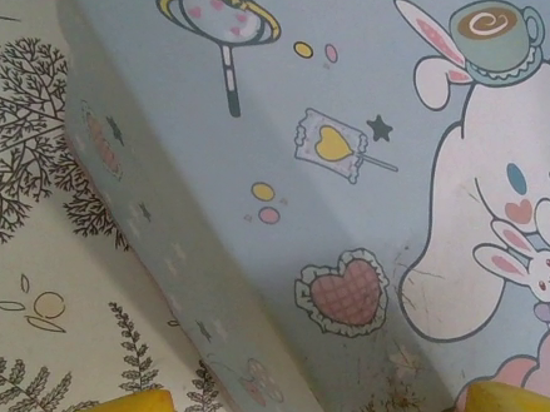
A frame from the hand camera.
Question: If you measured straight from the surface at 422,194 to the surface at 429,247 with a ruler, what would you get?
Answer: 1.1cm

Question: How far away from the viewer does the surface at 174,387 sit?
(A) 3.7cm (B) 9.0cm (C) 5.8cm (D) 14.1cm
Answer: D

Question: From the camera's point of view, is the surface at 461,108 more than 20cm away?
(A) No (B) Yes
Answer: A

